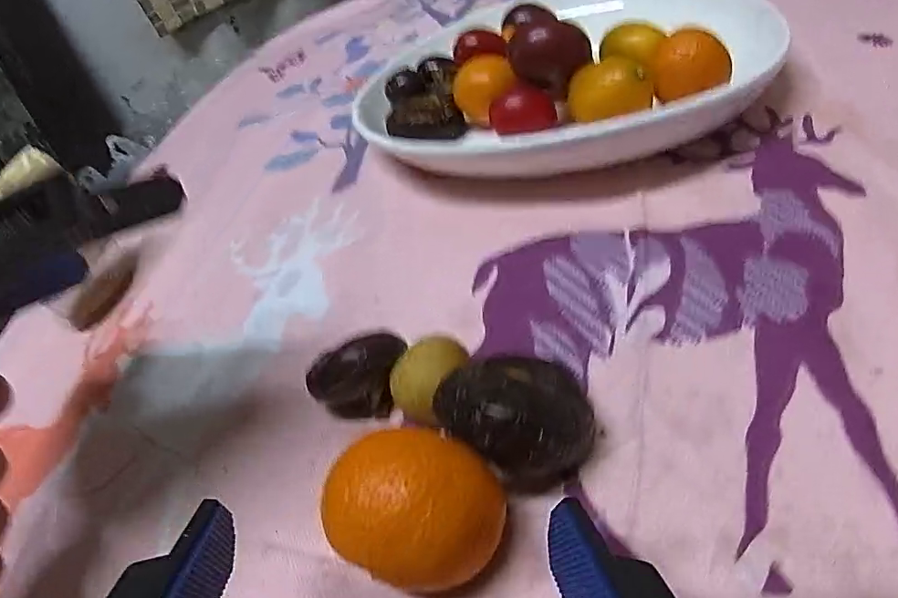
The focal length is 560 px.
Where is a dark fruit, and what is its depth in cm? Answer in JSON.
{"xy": [346, 378], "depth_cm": 18.0}
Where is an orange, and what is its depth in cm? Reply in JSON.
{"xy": [412, 506], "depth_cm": 11.8}
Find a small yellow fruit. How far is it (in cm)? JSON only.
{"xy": [433, 357], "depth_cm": 17.2}
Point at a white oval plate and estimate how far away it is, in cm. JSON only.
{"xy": [752, 28], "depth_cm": 22.4}
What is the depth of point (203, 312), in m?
0.293
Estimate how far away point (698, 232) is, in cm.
17.9
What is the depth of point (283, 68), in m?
0.569
